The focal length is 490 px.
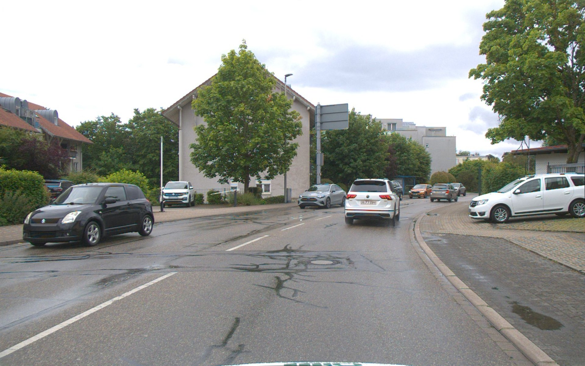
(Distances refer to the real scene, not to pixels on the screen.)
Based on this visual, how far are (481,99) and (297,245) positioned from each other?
15.5m

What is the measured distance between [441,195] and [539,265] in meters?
31.3

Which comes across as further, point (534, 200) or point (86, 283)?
point (534, 200)

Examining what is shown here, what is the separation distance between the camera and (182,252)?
10.6 metres

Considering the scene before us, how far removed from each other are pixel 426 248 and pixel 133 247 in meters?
6.87

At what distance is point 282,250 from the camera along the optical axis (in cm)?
1104

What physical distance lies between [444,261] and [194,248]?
17.8 ft

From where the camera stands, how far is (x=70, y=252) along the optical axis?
10.8m

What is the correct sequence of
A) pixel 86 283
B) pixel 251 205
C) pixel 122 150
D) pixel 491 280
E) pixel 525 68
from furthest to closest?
pixel 122 150, pixel 251 205, pixel 525 68, pixel 491 280, pixel 86 283

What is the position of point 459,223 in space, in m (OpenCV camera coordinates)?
(5.97, 1.51, 18.08)

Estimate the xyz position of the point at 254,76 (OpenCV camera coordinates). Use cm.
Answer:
(-283, -657, 3270)

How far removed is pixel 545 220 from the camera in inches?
622

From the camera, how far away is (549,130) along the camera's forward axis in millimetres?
22794

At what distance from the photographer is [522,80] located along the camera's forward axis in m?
22.8

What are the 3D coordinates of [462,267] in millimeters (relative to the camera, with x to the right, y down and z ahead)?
(3011, 1519, 8976)

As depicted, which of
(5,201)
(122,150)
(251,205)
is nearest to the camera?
(5,201)

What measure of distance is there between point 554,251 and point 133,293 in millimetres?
8309

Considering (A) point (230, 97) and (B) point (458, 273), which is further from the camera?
(A) point (230, 97)

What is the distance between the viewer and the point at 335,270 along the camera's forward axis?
875cm

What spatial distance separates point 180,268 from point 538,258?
22.4 feet

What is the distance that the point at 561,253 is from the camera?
979 cm

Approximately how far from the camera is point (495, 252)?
10577 millimetres

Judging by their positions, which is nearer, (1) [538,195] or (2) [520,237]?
(2) [520,237]
